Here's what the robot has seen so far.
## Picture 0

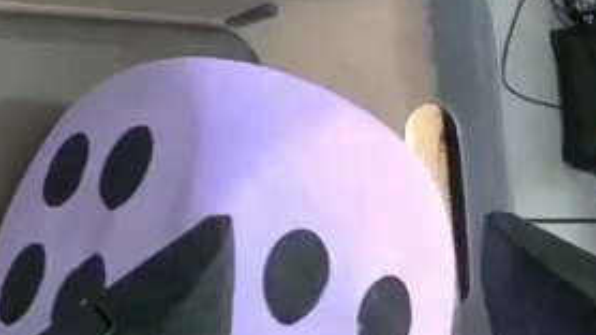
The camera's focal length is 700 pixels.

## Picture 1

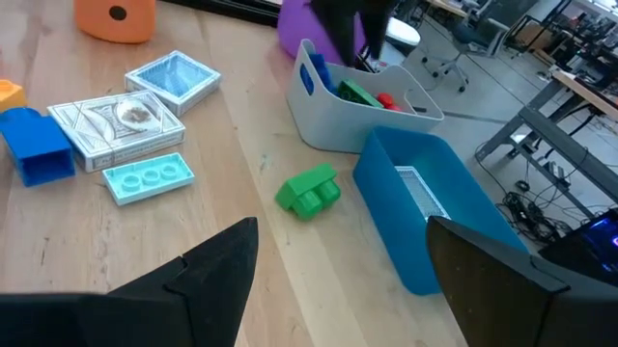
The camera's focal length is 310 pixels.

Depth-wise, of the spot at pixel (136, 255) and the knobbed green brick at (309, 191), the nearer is the spot at pixel (136, 255).
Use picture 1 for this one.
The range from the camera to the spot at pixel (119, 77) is 13.5 inches.
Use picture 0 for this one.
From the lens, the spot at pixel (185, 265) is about 3.3 inches away.
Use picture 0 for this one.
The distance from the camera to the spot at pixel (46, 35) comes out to 7.2 inches.
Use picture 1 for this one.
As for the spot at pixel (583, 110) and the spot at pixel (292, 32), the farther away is the spot at pixel (583, 110).
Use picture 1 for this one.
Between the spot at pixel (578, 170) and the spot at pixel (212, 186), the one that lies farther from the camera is the spot at pixel (578, 170).
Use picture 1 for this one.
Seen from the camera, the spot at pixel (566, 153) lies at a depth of 83.2 inches.
